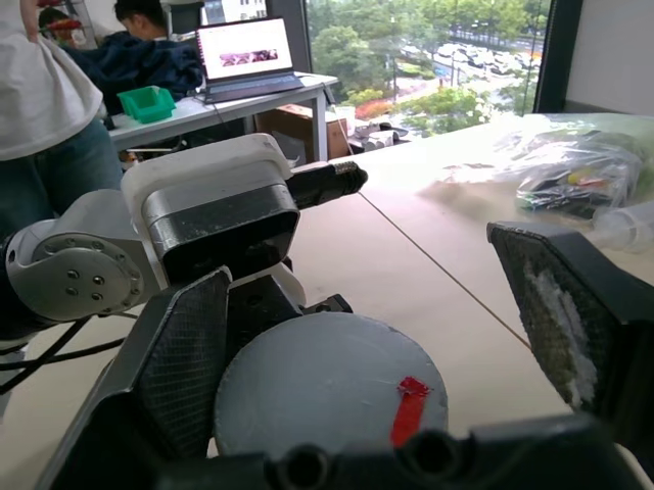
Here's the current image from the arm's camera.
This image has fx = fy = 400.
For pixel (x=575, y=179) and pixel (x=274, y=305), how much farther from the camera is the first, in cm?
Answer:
28.9
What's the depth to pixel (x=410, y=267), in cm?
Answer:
40.6
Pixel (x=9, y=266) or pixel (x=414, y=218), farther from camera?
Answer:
pixel (x=414, y=218)
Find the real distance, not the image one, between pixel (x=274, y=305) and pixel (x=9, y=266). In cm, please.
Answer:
15.7
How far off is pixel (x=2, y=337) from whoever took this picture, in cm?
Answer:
22.6
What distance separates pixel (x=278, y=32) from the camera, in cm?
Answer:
133.6
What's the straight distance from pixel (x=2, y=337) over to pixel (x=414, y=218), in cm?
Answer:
39.8
